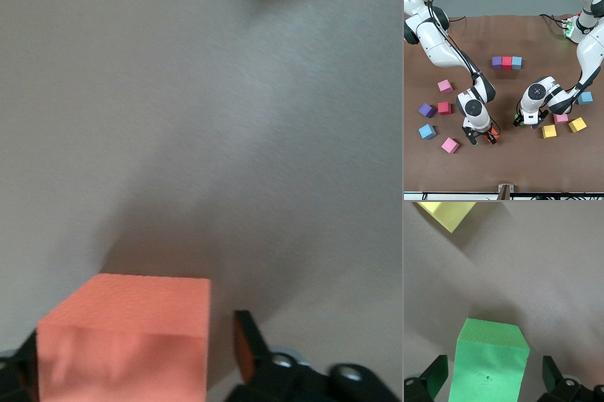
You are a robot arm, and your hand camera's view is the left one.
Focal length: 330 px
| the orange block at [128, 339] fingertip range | 6.0 cm |
